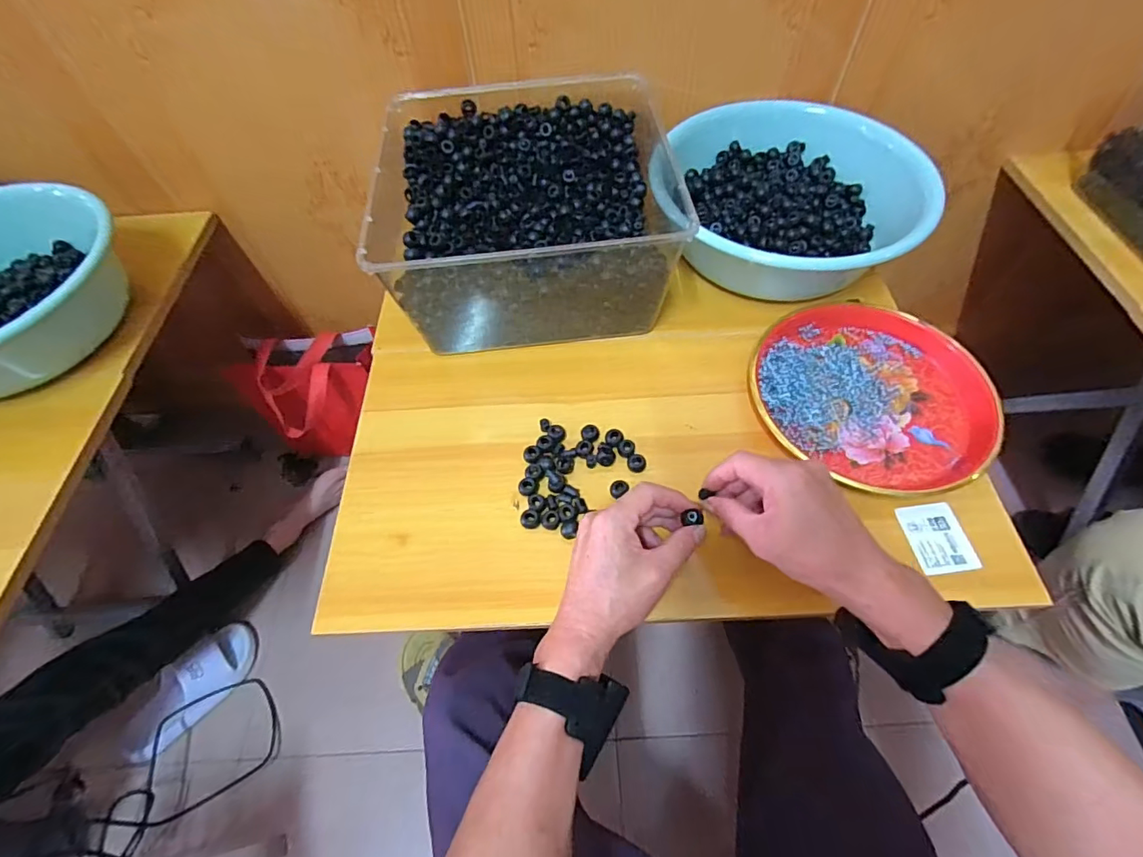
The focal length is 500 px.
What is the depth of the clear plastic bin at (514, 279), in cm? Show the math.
Edge pixels: (361, 222), (696, 222)
Physical span ~ 37.6 cm
Span in the image = 696 - 361 = 335 px
Distance from the camera = focal length * physical span / span in the image = 500 * 37.6 / 335 = 56.1 cm
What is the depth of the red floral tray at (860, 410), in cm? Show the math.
Edge pixels: (751, 400), (1001, 400)
Physical span ~ 24.7 cm
Span in the image = 1001 - 751 = 250 px
Distance from the camera = focal length * physical span / span in the image = 500 * 24.7 / 250 = 49.4 cm
